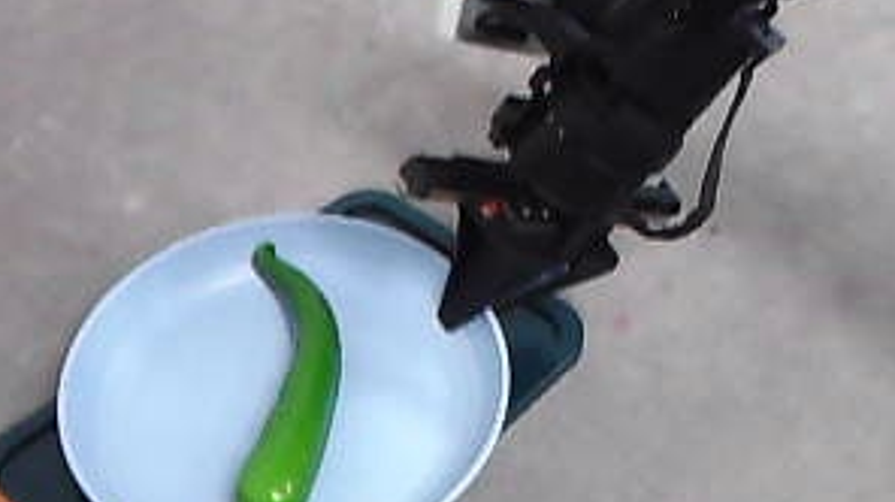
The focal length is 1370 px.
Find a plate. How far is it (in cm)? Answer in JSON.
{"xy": [176, 364], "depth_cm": 66.2}
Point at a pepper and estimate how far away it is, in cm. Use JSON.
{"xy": [276, 476], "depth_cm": 60.1}
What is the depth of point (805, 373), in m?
0.683
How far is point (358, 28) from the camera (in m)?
0.852
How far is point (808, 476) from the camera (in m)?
0.641
